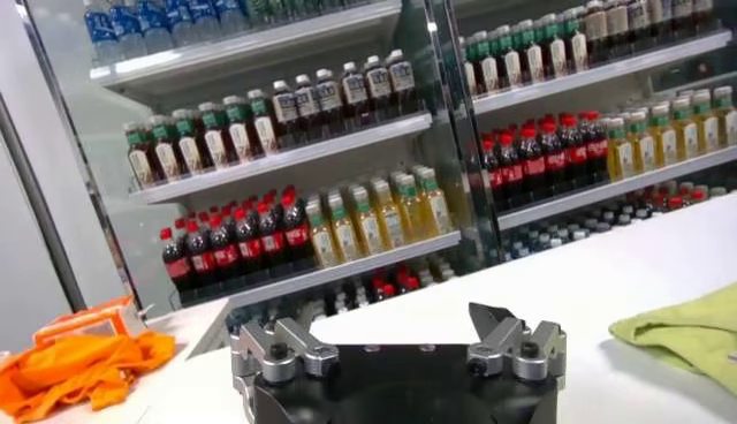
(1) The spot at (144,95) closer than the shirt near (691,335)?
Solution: No.
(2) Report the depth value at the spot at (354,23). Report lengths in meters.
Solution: 1.078 m.
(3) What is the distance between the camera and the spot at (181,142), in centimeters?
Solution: 105.6 cm.
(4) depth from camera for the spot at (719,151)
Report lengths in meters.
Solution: 1.197 m.
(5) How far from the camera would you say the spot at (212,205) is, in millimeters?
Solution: 1368 mm.
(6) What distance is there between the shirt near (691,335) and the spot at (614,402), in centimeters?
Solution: 11.9 cm.
